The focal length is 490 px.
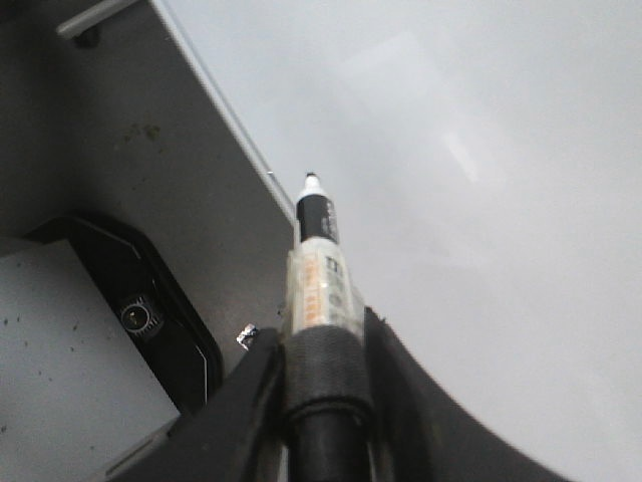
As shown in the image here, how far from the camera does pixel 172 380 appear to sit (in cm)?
93.0

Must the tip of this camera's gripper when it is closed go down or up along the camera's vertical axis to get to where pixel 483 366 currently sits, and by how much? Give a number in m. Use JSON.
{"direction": "down", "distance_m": 0.068}

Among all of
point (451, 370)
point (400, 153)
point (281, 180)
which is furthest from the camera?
point (281, 180)

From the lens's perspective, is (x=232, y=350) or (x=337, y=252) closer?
(x=337, y=252)

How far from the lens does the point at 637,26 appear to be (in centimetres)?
21.9

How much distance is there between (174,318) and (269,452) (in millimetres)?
957

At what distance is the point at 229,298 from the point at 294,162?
0.72m

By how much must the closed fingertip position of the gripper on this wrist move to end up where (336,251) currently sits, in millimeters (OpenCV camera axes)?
(2, -27, 5)

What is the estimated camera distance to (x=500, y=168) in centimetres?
28.8

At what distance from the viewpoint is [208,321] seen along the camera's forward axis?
107.7 centimetres

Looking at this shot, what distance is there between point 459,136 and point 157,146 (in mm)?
926

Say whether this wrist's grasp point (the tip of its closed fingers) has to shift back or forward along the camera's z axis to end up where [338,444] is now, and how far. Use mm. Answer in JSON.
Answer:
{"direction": "back", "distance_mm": 35}

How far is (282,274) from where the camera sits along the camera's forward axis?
1.10 m

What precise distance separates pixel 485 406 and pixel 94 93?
104.1 centimetres

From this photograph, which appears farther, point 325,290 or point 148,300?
point 148,300

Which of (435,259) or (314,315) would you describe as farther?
(435,259)

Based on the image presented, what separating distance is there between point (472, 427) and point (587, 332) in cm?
26.3

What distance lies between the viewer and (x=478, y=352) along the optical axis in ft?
1.18

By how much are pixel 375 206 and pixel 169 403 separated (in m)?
0.66

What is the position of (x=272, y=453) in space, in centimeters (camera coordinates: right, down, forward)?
(-0.6, 3.0, 6.6)

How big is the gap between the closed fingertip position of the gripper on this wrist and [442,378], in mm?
313

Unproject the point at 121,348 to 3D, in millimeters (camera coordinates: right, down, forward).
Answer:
(-331, 201, 841)

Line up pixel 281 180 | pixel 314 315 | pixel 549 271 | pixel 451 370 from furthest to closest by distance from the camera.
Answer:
pixel 281 180, pixel 451 370, pixel 549 271, pixel 314 315

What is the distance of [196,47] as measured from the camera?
0.45 metres

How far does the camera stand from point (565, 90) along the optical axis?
0.815 feet

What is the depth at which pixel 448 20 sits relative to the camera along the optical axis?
0.901 ft

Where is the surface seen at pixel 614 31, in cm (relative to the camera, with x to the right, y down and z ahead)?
(13.4, -9.0, 22.6)
